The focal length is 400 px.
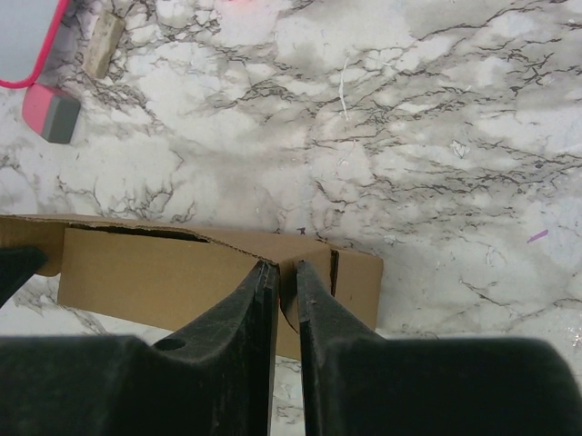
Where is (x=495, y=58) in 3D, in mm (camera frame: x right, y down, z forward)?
(115, -90, 218)

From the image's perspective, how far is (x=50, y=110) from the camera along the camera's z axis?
35.5 centimetres

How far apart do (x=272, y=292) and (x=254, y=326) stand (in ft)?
0.094

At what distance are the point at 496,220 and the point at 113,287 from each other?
22.2 centimetres

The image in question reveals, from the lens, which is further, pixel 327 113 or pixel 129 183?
pixel 129 183

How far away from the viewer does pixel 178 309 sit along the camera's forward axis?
20.6 cm

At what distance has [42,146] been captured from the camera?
39.8 cm

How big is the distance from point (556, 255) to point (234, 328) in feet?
0.670

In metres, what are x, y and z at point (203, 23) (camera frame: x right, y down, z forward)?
(-0.067, -0.149, 0.303)

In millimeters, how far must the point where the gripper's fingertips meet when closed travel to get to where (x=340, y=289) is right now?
54

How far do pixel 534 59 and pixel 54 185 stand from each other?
0.415 metres

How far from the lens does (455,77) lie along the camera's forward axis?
228 mm

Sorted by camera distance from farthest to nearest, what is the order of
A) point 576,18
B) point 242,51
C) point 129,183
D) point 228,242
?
1. point 129,183
2. point 242,51
3. point 576,18
4. point 228,242

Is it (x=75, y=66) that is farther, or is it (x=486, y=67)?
(x=75, y=66)

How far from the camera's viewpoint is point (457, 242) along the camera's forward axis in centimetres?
23.4

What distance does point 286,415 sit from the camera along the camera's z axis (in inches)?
11.65

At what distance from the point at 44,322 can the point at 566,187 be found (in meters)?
0.478

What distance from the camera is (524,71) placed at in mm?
213

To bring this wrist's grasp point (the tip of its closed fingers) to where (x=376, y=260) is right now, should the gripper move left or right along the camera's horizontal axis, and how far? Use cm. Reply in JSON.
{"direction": "right", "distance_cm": 5.5}

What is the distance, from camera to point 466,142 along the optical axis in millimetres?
228

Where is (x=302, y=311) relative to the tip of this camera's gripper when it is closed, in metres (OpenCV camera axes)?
(0.004, 0.003, -0.053)

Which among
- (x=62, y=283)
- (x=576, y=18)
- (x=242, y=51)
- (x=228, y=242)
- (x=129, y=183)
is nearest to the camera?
(x=228, y=242)

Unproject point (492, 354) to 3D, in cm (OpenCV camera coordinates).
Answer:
(1.6, 1.1, 3.1)

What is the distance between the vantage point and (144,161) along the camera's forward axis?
0.340 metres

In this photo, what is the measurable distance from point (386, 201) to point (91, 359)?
0.764 ft

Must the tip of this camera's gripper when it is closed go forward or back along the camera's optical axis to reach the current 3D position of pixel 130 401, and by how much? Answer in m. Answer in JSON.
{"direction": "back", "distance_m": 0.114}
